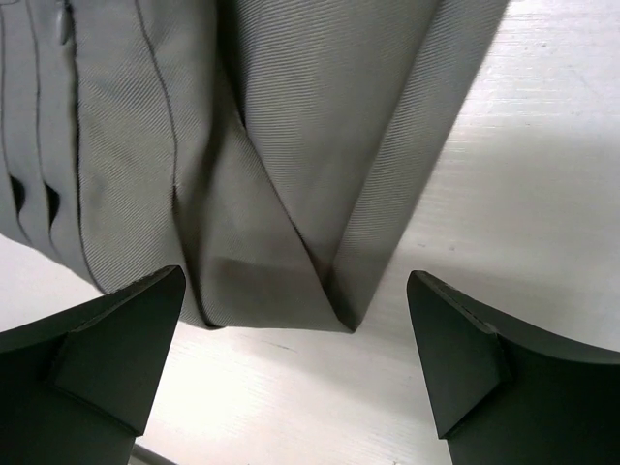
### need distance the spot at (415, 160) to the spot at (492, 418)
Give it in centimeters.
9.0 cm

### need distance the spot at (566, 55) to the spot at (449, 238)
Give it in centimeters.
6.9 cm

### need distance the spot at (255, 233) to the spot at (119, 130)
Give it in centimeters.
6.7 cm

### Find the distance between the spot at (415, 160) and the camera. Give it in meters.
0.140 m

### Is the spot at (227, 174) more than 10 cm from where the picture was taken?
yes

